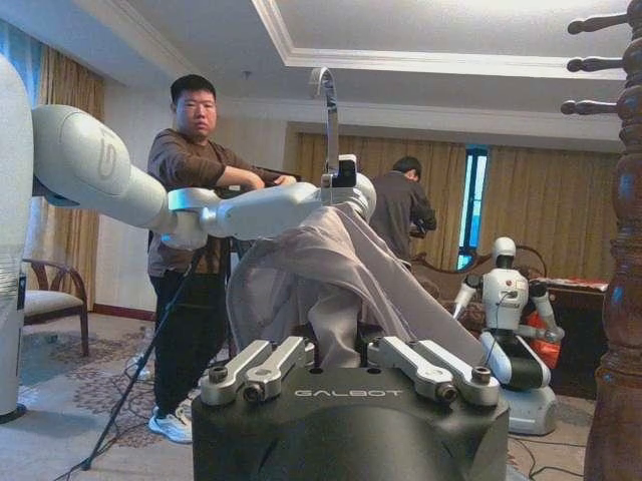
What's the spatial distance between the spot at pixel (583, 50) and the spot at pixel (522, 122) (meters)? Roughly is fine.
1.1
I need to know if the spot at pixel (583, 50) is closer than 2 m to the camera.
no
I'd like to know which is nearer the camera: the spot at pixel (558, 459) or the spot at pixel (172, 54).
spot at pixel (558, 459)
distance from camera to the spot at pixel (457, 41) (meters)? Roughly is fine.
3.0
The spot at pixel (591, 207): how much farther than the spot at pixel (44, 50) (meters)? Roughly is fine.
1.3
